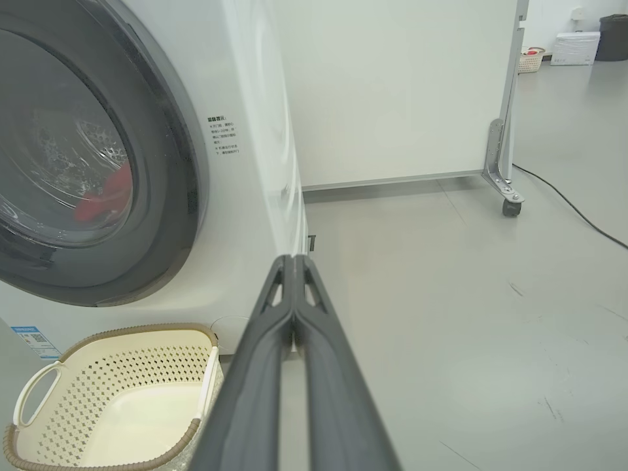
Tell me the distance between the spot at pixel column 466, row 136 and the spot at pixel column 122, row 429. Report lengths in metres. Digits only.
Answer:
1.170
Tell me the distance between the spot at pixel column 386, row 359 and the spot at pixel column 498, row 91. Report lengths in metres. Digits only.
Answer:
0.840
Tell me the distance between the spot at pixel column 156, row 186 and the spot at pixel column 112, row 444. Report lengths in metres. Digits only.
Answer:
0.464
What's the distance from my viewpoint to the spot at pixel column 112, row 444, in metres? Digits only.
Answer:
0.486
Along the viewing direction, how far away is the spot at pixel column 156, row 186, in metres? Digits only.
Answer:
0.382
For this image, determine the depth of the spot at pixel column 21, row 80. Report lengths in metres. Digits only.
Answer:
0.357
In terms of distance from the camera, does the spot at pixel column 466, row 136 exceed the spot at pixel column 386, row 359? Write 1 for yes and 0 for no.
Answer:
1
